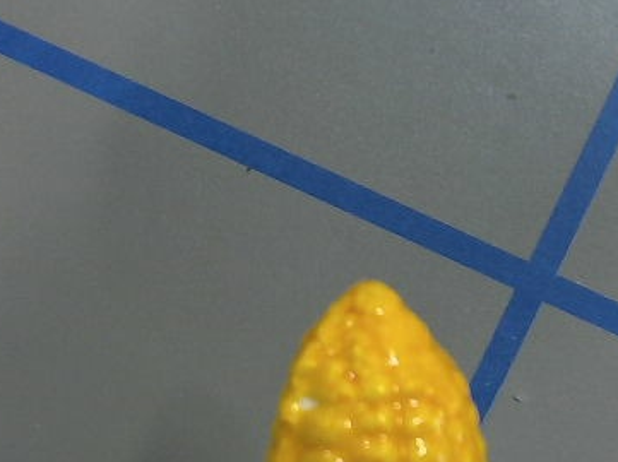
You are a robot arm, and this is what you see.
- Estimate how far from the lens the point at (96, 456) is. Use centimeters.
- around 26.6cm
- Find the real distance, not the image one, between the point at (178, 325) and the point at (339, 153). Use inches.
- around 3.1in
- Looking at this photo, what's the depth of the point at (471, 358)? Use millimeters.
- around 265mm
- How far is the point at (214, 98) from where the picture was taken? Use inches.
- around 10.4in
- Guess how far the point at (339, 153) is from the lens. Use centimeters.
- around 26.4cm
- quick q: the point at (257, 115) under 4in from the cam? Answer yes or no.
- no
